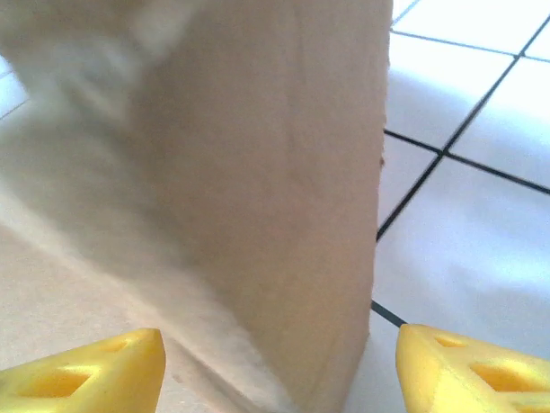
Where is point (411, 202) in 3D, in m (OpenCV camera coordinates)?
(0.074, -0.002, 0.193)

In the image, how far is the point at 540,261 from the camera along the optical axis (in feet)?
0.52

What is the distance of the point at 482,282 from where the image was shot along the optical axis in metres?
0.16

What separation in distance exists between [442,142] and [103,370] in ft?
0.68

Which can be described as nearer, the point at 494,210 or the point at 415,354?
the point at 415,354

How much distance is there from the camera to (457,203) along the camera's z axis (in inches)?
7.31

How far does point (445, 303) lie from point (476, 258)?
0.092 ft

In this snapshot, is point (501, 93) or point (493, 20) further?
point (493, 20)

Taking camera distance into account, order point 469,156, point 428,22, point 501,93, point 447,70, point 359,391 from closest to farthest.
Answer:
point 359,391 → point 469,156 → point 501,93 → point 447,70 → point 428,22

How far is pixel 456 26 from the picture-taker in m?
0.27

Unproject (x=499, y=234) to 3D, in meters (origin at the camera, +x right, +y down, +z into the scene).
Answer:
(0.108, 0.013, 0.171)

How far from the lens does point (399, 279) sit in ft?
0.56

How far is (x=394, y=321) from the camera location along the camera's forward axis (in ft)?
0.52

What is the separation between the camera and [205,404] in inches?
6.11

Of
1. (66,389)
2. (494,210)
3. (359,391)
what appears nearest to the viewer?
(66,389)

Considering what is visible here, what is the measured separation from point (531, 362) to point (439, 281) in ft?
0.33

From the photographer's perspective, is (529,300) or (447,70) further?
(447,70)

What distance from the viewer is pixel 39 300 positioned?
0.21 meters

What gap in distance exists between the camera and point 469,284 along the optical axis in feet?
0.53

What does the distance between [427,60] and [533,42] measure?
6.6 centimetres

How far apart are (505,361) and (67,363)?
0.09m

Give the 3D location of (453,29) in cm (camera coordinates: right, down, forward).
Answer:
(13.6, -13.5, 27.2)

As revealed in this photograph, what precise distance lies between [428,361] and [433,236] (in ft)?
0.38
